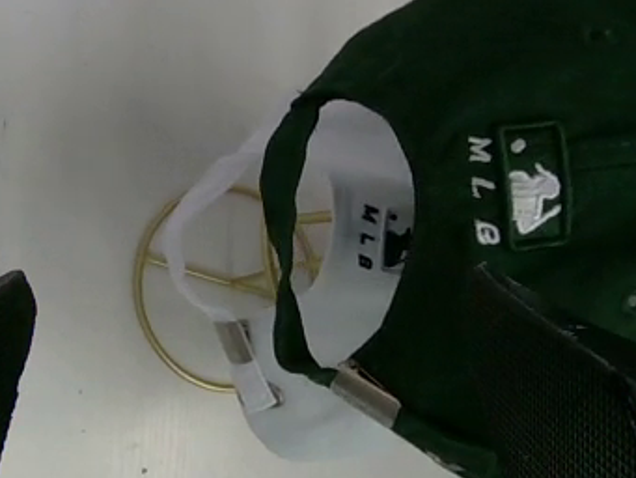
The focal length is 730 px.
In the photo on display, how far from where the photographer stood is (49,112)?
455 millimetres

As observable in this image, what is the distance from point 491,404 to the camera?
5.45 inches

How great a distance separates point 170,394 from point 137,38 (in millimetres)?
246

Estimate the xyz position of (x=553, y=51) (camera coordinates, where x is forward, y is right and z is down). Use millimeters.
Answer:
(192, 61, -49)

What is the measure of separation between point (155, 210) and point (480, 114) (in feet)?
1.099

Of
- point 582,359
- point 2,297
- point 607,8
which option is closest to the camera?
point 582,359

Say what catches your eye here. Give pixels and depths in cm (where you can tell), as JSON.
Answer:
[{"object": "gold wire stand", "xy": [146, 322]}, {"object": "white hat", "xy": [351, 281], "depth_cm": 30.2}]

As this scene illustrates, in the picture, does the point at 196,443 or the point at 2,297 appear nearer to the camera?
the point at 2,297

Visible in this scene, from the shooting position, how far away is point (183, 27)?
1.714ft

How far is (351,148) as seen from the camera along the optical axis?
289 mm

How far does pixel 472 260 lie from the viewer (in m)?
0.189

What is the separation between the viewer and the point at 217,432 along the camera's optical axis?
48.9 cm

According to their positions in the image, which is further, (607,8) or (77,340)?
(77,340)

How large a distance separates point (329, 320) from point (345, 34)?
1.208ft

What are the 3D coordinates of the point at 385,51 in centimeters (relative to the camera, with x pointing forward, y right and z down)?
(21.0, 1.9, -5.4)

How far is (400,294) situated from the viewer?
20.4 cm

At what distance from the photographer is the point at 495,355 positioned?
13.5 centimetres

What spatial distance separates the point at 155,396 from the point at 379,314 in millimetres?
219
